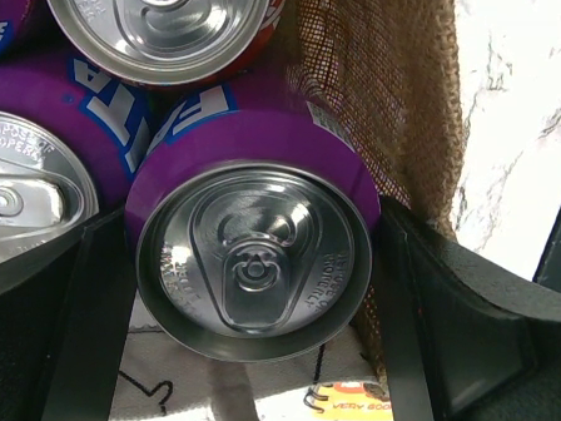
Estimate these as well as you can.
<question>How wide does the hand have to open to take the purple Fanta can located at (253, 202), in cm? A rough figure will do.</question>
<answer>Best guess: 6 cm.</answer>
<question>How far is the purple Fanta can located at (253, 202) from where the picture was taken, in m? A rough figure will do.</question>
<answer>I'd say 0.11 m.</answer>
